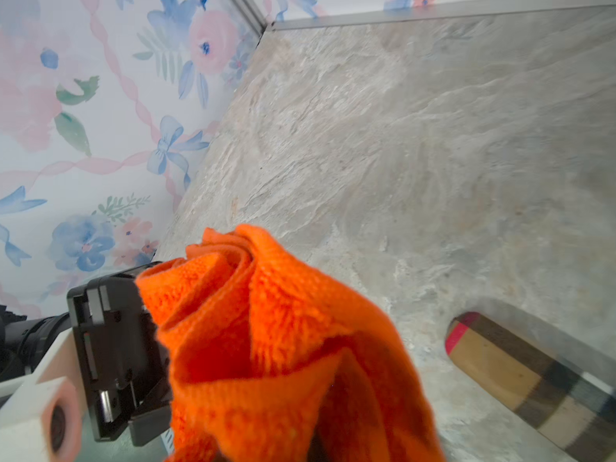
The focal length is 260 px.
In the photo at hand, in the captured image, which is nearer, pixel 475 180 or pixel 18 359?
pixel 18 359

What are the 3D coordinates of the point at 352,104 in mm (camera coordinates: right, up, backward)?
(72, 203, -466)

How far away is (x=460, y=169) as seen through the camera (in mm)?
358

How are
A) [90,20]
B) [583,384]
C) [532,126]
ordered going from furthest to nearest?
[90,20]
[532,126]
[583,384]

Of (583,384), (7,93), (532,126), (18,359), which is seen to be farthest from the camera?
(7,93)

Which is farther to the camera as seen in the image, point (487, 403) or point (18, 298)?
point (18, 298)

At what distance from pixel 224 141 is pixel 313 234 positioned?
35.7cm

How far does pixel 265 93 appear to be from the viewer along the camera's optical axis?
1.945 feet

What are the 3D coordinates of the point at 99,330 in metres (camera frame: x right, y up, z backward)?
(-0.135, -0.060, -0.152)

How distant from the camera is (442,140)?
1.239ft

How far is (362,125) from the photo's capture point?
44.5cm

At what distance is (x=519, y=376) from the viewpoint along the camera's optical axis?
25.5 cm

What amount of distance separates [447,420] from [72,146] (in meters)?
0.75

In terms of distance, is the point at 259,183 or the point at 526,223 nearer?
the point at 526,223

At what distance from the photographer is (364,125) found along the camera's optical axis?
44.3cm

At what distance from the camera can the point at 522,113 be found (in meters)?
0.34

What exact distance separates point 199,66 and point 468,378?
764 millimetres

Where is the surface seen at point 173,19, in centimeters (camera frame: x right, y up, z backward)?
(-30.3, 44.3, -55.4)

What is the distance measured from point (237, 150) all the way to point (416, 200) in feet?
1.31

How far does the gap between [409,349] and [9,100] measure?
0.74 meters

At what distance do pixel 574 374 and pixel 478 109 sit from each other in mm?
281

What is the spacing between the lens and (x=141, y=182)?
2.017 feet

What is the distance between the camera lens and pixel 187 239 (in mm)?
599
